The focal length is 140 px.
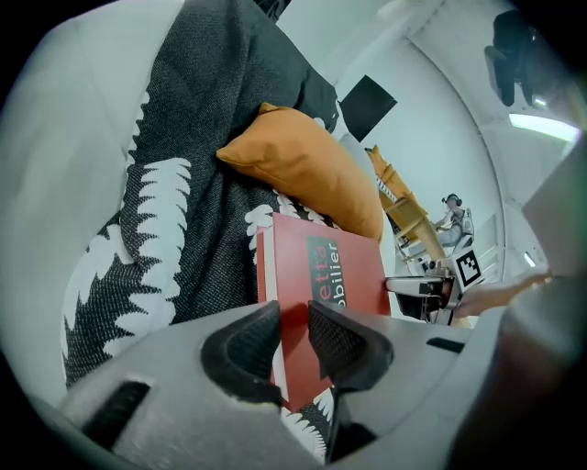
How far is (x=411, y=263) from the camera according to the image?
1700 mm

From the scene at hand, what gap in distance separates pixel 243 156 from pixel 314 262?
0.481ft

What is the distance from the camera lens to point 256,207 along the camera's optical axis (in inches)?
6.61

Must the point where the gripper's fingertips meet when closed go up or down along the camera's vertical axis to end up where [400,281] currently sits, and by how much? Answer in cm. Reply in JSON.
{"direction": "down", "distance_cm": 2.8}

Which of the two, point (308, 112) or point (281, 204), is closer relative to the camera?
point (281, 204)

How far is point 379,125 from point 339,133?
2.247 metres

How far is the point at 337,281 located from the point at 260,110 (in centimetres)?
30.0

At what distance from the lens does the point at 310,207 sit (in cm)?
22.8

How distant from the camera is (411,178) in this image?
1927mm

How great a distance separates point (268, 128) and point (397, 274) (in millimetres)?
1834

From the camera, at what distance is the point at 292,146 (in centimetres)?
16.3

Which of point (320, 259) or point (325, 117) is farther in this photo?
point (325, 117)

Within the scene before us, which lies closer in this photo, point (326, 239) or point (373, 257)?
point (326, 239)

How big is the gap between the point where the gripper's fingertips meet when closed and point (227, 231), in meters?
0.099

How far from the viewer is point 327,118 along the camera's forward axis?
31.0cm

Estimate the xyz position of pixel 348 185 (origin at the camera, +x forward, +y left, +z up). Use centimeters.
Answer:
(20.5, -8.6, 7.5)

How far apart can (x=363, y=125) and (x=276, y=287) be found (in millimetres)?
1560

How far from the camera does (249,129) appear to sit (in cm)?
15.9

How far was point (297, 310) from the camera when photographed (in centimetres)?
10.7

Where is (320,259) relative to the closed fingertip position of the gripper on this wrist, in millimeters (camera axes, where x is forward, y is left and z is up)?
(20, -18, 28)

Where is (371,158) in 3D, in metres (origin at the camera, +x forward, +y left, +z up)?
(1.632, -1.062, 1.033)

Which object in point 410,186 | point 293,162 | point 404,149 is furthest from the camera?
point 410,186

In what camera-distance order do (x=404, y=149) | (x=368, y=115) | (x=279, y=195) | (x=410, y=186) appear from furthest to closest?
(x=410, y=186)
(x=404, y=149)
(x=368, y=115)
(x=279, y=195)

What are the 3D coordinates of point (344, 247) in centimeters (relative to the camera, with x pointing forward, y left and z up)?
(15.1, -5.7, -1.6)

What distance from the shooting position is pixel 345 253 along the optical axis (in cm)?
14.8

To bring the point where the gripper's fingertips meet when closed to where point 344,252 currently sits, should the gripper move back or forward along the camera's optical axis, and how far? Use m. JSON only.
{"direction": "forward", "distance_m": 0.038}

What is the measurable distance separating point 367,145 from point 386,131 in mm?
399
